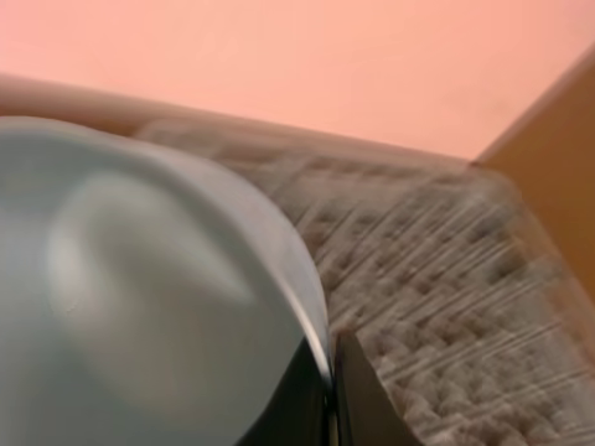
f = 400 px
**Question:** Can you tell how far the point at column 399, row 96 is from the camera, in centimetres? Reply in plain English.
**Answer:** The point at column 399, row 96 appears at a camera distance of 55.2 cm.

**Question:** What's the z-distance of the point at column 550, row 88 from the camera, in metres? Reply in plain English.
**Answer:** From the lens, the point at column 550, row 88 is about 0.607 m away.

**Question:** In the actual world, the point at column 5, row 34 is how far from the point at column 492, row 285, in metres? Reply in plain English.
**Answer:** Going straight from the point at column 5, row 34 to the point at column 492, row 285 covers 0.606 m.

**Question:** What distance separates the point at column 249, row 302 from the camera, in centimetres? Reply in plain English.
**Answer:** From where the picture was taken, the point at column 249, row 302 is about 13.1 cm away.

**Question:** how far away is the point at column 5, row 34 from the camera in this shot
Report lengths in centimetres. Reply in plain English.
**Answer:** Measured from the camera, the point at column 5, row 34 is 37.1 cm away.

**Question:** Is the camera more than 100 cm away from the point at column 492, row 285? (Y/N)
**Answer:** N

